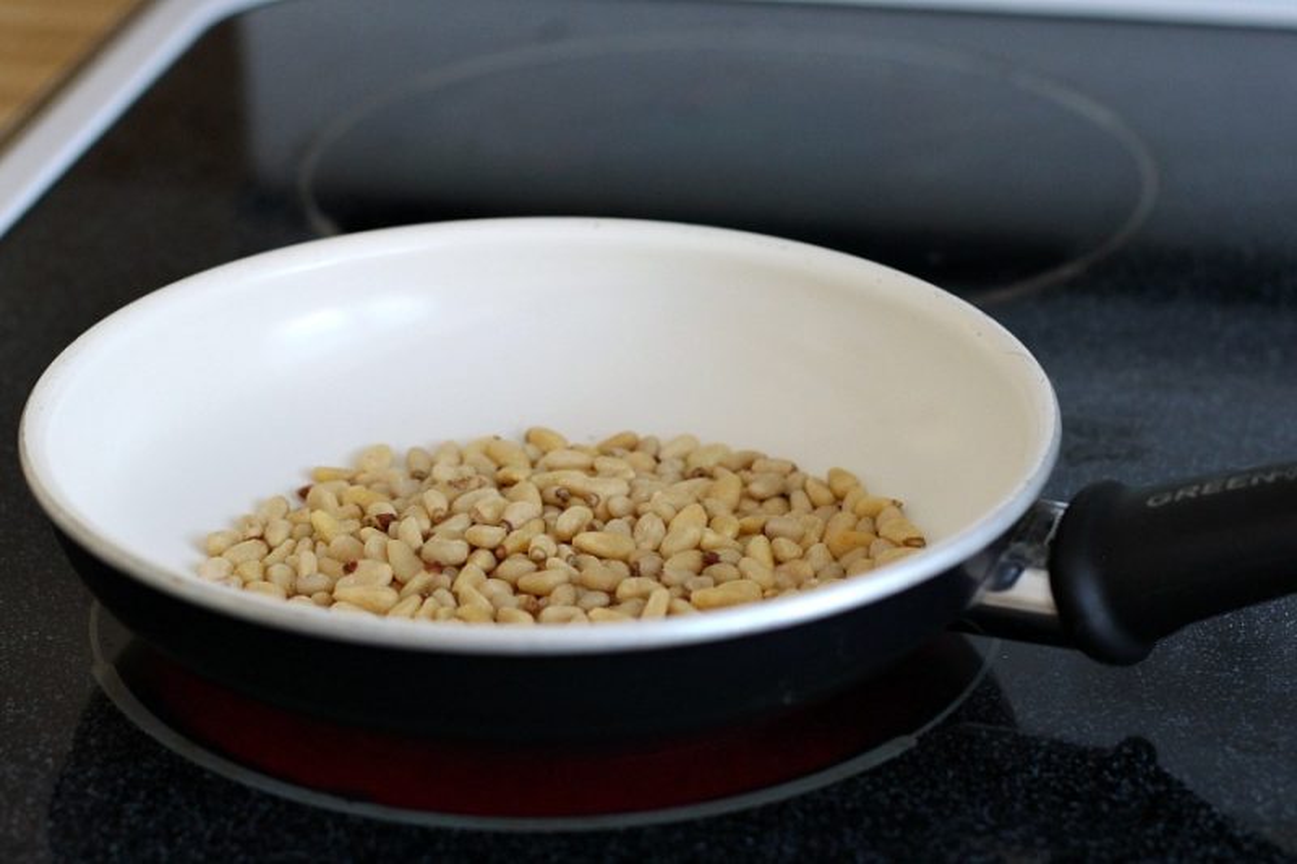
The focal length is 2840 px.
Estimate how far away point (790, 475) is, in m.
0.68
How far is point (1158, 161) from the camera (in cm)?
92.0
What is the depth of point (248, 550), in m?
0.64
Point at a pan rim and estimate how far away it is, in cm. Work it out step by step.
Position in the image: (529, 639)
Endpoints: (18, 444), (1040, 493)
Size in the image = sqrt((1040 - 18)^2 + (493 - 444)^2) = 1023 px
Real size: about 19.5 cm
Depth = focal length * real size / size in the image = 2840 * 19.5 / 1023 = 54.1 cm
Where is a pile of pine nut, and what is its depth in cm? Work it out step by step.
Position in the image: (558, 534)
Endpoints: (208, 543), (908, 519)
Size in the image = sqrt((908 - 208)^2 + (543 - 519)^2) = 700 px
Real size: about 15.9 cm
Depth = focal length * real size / size in the image = 2840 * 15.9 / 700 = 64.5 cm
